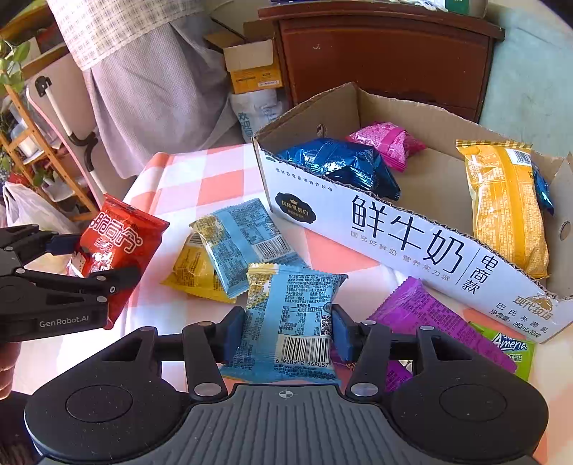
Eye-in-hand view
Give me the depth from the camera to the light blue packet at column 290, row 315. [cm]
About 13.2 centimetres from the camera.
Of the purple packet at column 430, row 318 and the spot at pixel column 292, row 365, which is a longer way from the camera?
the purple packet at column 430, row 318
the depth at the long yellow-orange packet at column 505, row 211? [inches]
Approximately 5.9 inches.
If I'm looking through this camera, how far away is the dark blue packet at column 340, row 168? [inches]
Approximately 6.9 inches.
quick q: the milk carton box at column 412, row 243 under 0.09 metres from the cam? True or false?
false
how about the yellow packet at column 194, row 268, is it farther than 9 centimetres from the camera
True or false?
true
